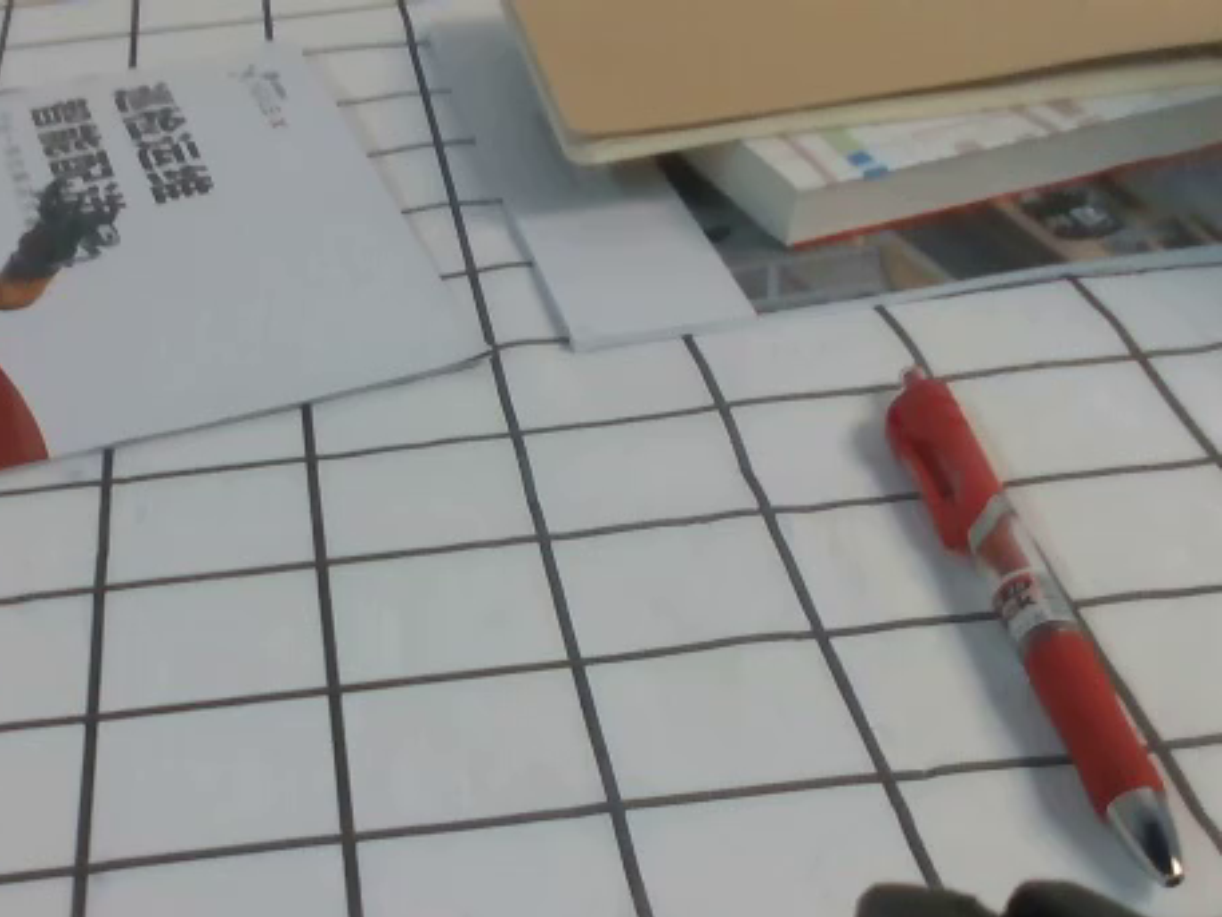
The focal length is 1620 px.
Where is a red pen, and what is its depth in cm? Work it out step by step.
Position in the image: (934, 439)
Opposite edges: (1014, 643), (1070, 611)
Size in the image = √((1070 − 1014)² + (643 − 611)²) = 64 px
Real size ≈ 1.3 cm
Depth = focal length × real size ÷ size in the image = 1620 × 1.3 ÷ 64 = 32.9 cm
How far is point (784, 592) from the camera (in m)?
0.33
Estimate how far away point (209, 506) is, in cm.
37.6
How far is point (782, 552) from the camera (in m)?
0.34
